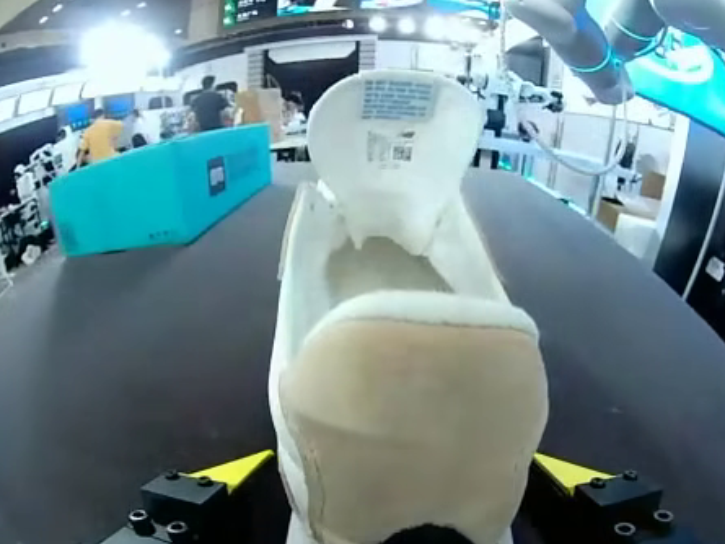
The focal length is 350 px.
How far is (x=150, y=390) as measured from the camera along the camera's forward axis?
0.19 meters

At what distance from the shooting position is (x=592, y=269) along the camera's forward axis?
0.35 m

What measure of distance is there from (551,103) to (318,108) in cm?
310.5

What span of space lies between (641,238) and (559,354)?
1.91 metres

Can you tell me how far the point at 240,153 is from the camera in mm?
560

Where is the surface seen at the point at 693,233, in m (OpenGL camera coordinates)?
(1.748, 0.312, -1.214)

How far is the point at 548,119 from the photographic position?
158.32 inches

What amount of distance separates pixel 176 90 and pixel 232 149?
272.96 inches

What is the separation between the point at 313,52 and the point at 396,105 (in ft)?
21.26

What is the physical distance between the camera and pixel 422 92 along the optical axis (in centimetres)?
13.4

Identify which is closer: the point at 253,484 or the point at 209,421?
the point at 253,484

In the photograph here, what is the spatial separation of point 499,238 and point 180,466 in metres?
0.42

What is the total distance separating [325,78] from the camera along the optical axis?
17.735 feet

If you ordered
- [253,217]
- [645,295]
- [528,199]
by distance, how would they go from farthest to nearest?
[528,199]
[253,217]
[645,295]

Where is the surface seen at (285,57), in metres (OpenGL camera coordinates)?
(-1.473, 3.924, -5.286)

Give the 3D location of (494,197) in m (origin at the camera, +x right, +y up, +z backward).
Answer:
(0.252, 0.152, -0.631)

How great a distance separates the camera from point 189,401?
185 millimetres

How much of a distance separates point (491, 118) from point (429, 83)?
10.404 feet

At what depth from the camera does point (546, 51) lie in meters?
4.08

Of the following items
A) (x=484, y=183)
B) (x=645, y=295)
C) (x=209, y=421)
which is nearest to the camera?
(x=209, y=421)

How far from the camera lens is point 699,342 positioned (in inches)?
8.57

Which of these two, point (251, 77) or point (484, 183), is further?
point (251, 77)

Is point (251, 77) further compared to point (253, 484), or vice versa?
point (251, 77)
